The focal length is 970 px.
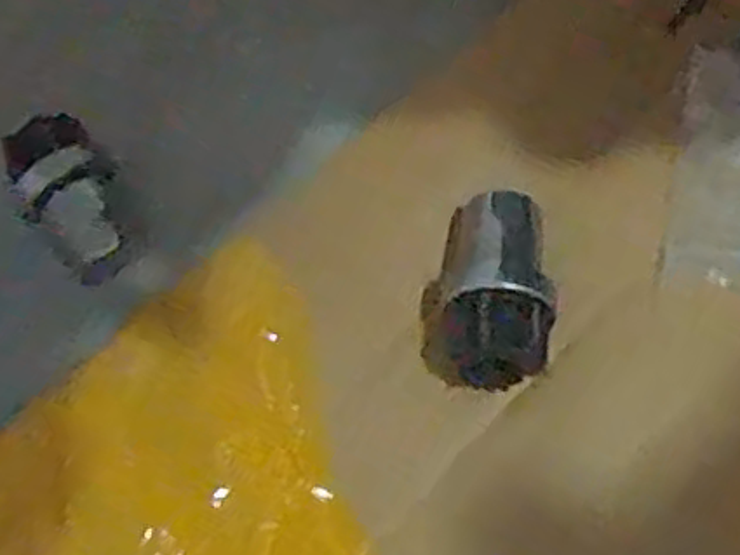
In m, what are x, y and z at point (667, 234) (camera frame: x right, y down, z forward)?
(0.116, -0.017, 0.374)

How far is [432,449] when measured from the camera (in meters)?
0.36

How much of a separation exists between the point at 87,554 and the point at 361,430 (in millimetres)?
98

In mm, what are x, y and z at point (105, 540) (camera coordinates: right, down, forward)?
(-87, 85, 338)

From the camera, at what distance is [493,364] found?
1.108 ft

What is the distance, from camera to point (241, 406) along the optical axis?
35.9 centimetres

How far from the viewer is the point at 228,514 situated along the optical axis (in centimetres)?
34.5

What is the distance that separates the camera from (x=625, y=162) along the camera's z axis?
0.39 metres

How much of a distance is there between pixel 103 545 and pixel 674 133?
26.0cm

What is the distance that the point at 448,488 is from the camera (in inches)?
13.94

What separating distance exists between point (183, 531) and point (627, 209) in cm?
20.1

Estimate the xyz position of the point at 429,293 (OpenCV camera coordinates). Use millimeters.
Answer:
(22, 5, 369)

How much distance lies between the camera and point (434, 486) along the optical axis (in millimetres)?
354

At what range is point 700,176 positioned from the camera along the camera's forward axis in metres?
0.38

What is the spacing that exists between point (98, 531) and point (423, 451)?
0.11 m

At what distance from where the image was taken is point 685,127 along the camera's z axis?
1.262ft
